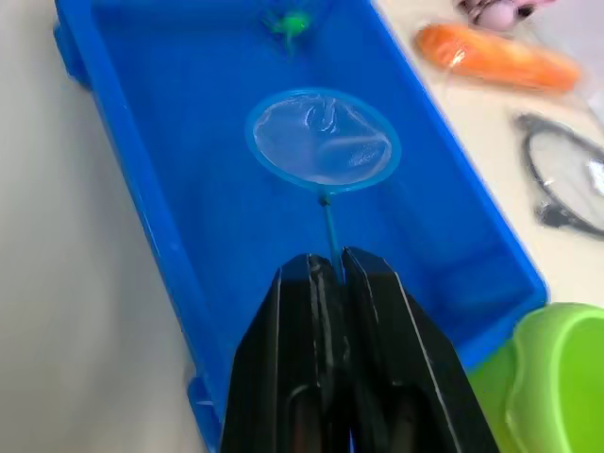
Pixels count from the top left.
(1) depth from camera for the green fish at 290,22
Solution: 271 mm
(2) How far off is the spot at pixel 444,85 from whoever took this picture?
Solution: 386 mm
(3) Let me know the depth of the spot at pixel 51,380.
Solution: 149 mm
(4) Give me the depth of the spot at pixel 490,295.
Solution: 223 mm
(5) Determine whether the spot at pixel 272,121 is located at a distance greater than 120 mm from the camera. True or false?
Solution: true
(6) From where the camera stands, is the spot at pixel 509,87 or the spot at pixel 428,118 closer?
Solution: the spot at pixel 428,118
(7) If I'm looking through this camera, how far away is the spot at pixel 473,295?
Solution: 230 mm
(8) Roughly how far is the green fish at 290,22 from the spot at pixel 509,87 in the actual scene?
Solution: 311 mm
